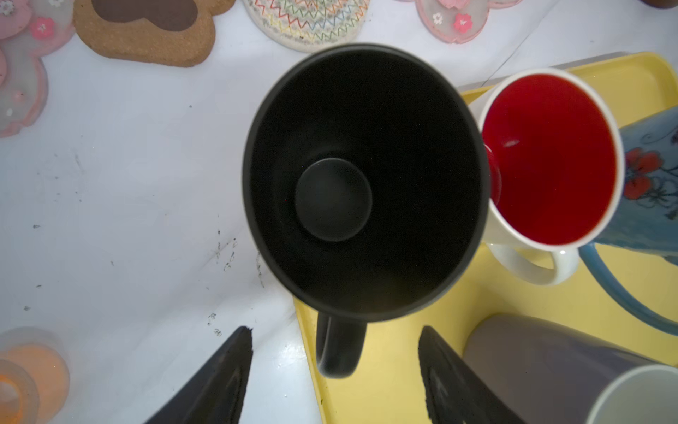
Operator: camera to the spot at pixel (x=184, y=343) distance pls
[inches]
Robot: 6 inches.
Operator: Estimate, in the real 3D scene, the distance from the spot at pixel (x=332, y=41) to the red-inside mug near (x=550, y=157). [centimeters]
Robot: 17 centimeters.
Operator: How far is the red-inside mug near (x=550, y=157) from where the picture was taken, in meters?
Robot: 0.14 meters.
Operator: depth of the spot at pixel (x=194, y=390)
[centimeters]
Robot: 6 centimeters.
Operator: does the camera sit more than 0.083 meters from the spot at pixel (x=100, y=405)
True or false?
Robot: True.
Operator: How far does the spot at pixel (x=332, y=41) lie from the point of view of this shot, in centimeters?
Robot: 19 centimeters.
